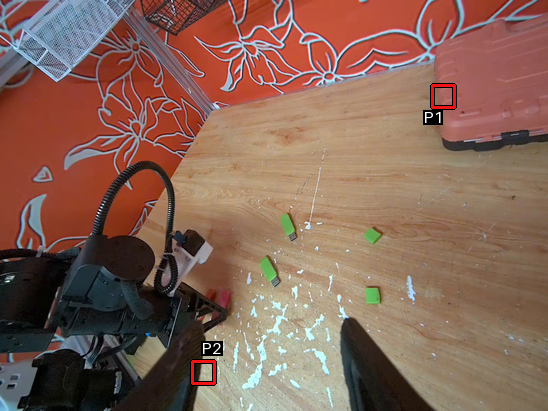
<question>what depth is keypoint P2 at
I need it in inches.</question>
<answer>About 14.9 in from the camera.</answer>
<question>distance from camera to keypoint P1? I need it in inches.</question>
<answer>I'd say 13.1 in.</answer>
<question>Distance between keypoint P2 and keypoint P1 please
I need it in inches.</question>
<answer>Just about 21.3 in.</answer>
